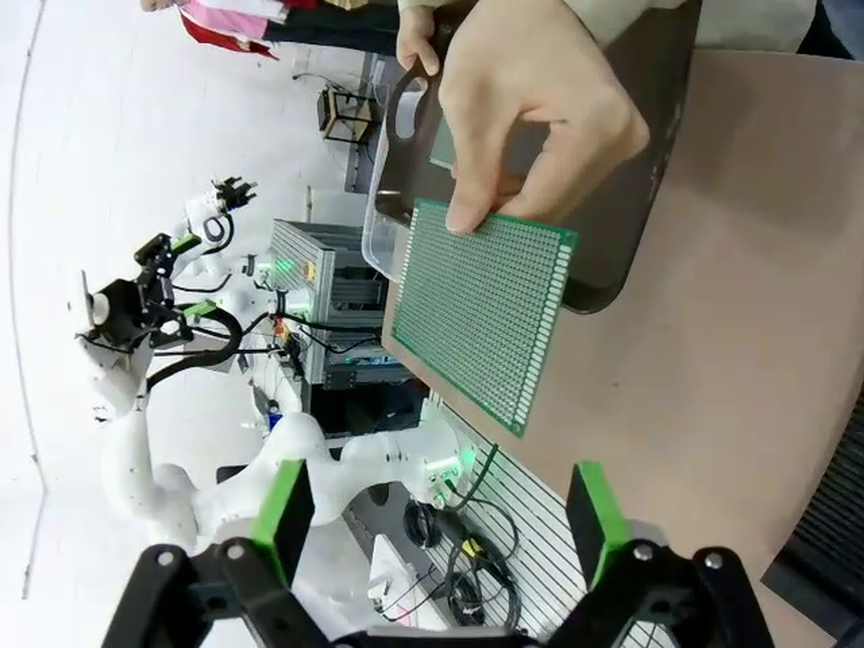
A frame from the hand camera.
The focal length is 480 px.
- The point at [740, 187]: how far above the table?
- Its height is 0.000 metres.
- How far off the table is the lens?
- It's 0.478 metres up.
